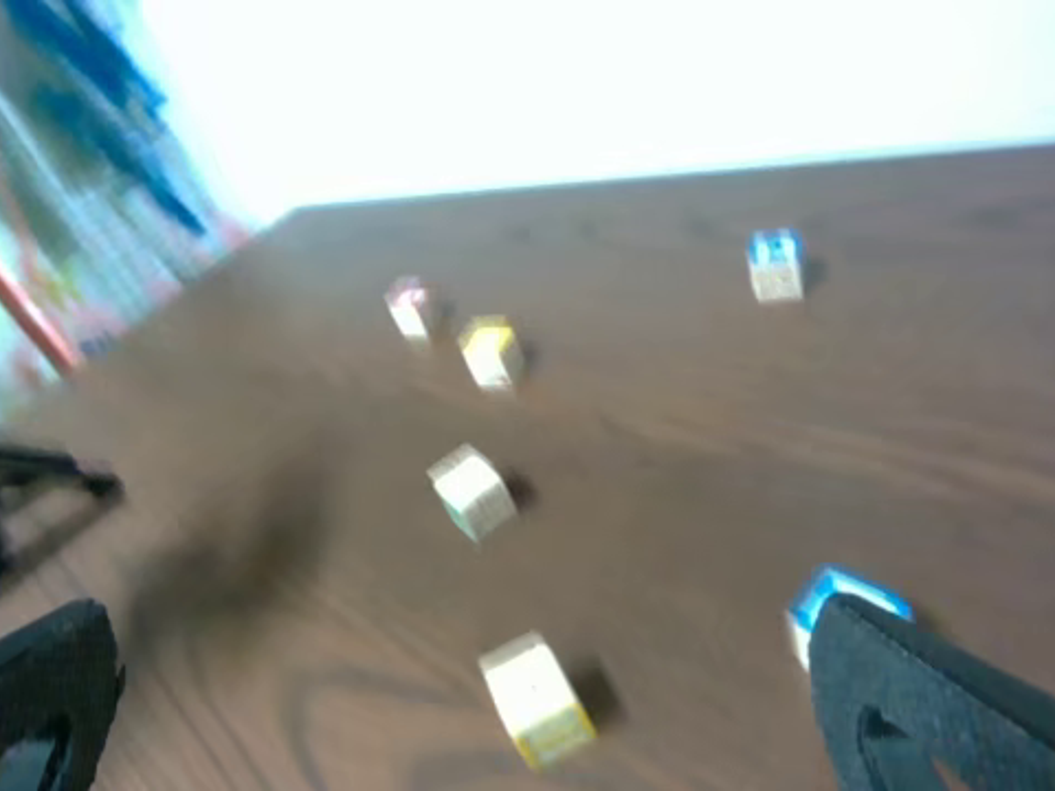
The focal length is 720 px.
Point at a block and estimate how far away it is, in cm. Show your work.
Location: (543, 717)
Opposite edges: (502, 718), (567, 682)
Span in pixels = sqrt((567 - 502)**2 + (718 - 682)**2) = 74 px
Physical span ~ 3.0 cm
Depth = focal length * physical span / span in pixels = 720 * 3.0 / 74 = 29.2 cm
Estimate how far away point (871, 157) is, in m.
0.57
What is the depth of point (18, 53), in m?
1.05
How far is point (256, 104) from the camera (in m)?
1.09
